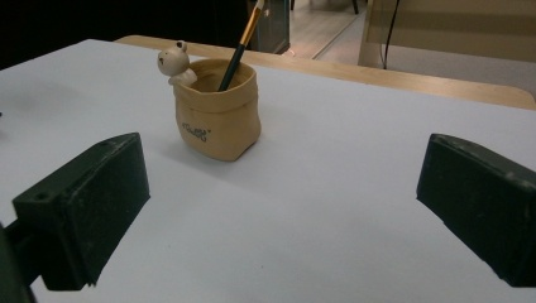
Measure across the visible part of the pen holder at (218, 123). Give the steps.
Real size ≈ 10.0 cm
Edges: (213, 60), (220, 159)
Apparent size = sqrt((220 - 213)^2 + (159 - 60)^2) = 99 px
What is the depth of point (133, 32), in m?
1.39
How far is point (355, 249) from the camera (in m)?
0.19
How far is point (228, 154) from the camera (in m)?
0.26
